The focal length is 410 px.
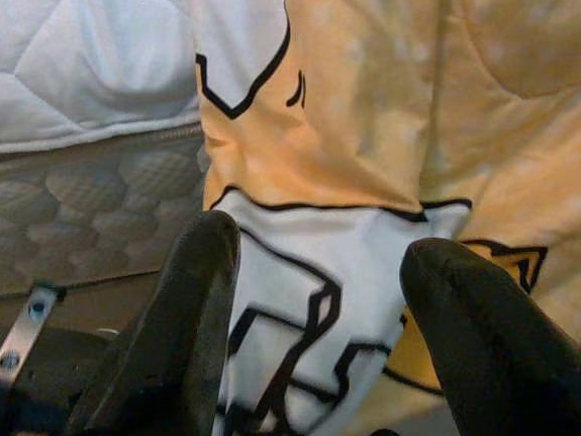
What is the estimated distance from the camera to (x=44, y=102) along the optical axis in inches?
11.50

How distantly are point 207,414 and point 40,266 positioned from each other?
48.1 cm

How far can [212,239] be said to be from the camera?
0.08 metres

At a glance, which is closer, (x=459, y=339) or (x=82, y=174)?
(x=459, y=339)

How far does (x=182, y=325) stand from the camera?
6.1cm

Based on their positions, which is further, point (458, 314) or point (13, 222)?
point (13, 222)

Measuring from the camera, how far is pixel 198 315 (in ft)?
0.21

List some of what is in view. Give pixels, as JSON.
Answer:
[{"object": "hanging blanket", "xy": [371, 128]}]

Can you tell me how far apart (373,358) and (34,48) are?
29.6 centimetres

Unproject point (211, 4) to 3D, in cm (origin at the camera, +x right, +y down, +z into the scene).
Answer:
(-4.9, -13.2, 25.4)

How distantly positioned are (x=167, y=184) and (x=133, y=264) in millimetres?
165

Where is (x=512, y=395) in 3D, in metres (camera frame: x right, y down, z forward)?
(0.034, 0.027, 0.062)

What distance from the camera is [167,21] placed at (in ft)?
0.90

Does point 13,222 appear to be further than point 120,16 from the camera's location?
Yes

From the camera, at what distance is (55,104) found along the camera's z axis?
29.3 centimetres

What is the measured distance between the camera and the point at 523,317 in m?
0.07

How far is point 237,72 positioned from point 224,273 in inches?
8.06

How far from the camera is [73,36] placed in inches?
11.00
